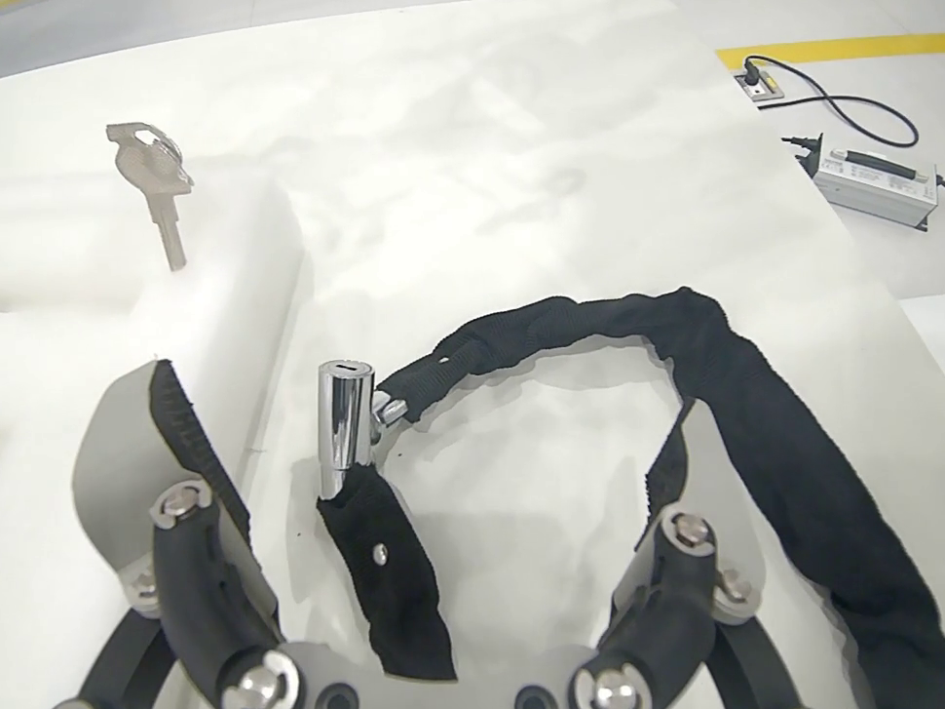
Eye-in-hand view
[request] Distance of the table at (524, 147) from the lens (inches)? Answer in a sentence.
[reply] From the viewpoint of this photo, the table at (524, 147) is 10.6 in away.
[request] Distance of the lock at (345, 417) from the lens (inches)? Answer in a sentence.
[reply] From the viewpoint of this photo, the lock at (345, 417) is 6.2 in away.
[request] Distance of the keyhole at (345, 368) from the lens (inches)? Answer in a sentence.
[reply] From the viewpoint of this photo, the keyhole at (345, 368) is 6.2 in away.
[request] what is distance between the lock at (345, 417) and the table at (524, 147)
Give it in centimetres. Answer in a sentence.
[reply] The straight-line distance between the lock at (345, 417) and the table at (524, 147) is 20.3 cm.
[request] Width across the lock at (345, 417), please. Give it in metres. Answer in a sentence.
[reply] Width-wise, the lock at (345, 417) comes in at 0.019 m.
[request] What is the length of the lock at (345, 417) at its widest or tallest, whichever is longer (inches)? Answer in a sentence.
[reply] The physical length of the lock at (345, 417) comes to roughly 1.5 in.
